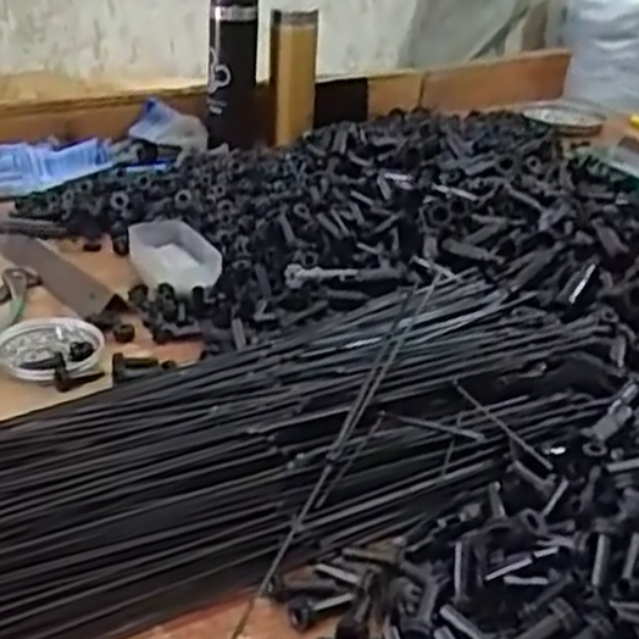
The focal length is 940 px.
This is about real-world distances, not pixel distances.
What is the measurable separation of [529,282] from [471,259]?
0.066 m

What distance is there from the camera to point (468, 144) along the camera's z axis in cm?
115.2

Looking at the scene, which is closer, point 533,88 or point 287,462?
point 287,462

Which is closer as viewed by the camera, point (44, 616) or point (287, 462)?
point (44, 616)

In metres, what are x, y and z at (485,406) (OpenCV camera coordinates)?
(0.110, 0.059, 0.640)

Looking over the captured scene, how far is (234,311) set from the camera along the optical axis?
0.801 metres

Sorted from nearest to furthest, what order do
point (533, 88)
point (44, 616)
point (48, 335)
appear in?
point (44, 616) → point (48, 335) → point (533, 88)

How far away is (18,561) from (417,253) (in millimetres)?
537

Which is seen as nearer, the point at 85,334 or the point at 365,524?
the point at 365,524

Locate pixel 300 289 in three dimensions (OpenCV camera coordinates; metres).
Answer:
(-0.018, -0.027, 0.851)

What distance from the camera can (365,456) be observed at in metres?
0.592

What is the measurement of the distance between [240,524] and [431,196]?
21.70 inches

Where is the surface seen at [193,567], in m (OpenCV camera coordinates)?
(-0.073, 0.143, 0.531)

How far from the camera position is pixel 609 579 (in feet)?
1.684

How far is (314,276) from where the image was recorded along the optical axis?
0.864m

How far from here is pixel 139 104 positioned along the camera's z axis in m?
1.208

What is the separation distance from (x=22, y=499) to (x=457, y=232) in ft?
1.852

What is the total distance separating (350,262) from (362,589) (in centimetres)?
41.8

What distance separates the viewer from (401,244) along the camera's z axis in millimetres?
951

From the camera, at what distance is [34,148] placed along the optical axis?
1.125 meters

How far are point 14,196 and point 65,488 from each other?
606 mm

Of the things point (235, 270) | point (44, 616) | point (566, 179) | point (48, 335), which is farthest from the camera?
point (566, 179)

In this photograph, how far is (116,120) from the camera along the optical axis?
1.193 metres
